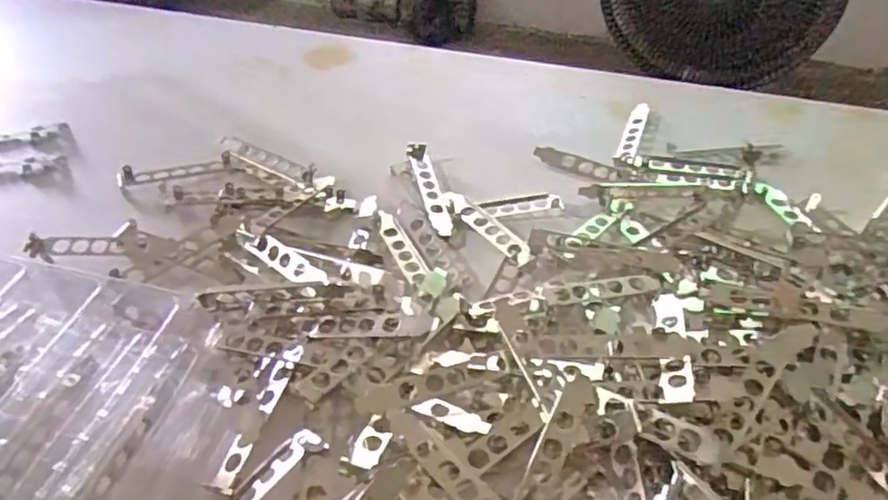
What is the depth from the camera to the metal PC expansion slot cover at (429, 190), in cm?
59.0
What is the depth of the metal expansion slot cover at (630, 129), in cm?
65.6
